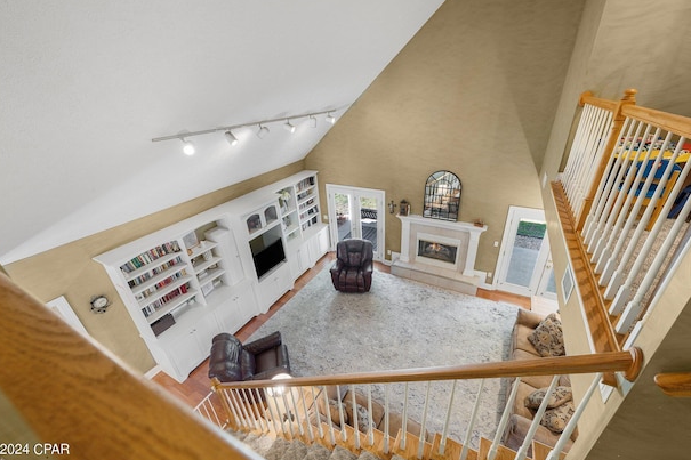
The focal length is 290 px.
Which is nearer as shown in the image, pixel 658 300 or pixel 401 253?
pixel 658 300

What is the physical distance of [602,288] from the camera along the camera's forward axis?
4.75ft

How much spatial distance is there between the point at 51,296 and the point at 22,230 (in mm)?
1089

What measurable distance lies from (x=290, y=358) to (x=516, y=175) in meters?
4.59

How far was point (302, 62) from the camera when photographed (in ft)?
9.00

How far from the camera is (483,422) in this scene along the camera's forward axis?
3.44 m

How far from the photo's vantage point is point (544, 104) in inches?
159

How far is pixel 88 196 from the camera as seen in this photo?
9.03 feet

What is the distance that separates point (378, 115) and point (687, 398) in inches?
200

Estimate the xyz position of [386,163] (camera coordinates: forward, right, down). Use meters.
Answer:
(5.68, 0.81, -1.29)

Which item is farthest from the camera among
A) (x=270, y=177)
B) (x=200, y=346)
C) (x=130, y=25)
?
(x=270, y=177)

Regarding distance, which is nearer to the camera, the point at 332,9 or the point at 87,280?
the point at 332,9

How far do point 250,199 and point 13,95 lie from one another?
11.8ft

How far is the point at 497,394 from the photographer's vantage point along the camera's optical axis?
373 centimetres

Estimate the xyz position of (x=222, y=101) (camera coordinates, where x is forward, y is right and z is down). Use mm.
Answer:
(2585, -1068, -1126)

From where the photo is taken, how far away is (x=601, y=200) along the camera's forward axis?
169cm

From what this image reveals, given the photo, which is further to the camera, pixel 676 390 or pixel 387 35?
pixel 387 35

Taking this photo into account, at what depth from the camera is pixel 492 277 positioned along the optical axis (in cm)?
556

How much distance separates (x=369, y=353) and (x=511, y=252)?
3100mm

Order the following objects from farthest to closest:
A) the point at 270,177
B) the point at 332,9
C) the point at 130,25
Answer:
the point at 270,177 → the point at 332,9 → the point at 130,25

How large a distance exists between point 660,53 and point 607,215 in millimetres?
2139

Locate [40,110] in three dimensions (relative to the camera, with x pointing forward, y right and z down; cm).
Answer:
(168, -169, -67)

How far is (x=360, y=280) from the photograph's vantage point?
5737mm
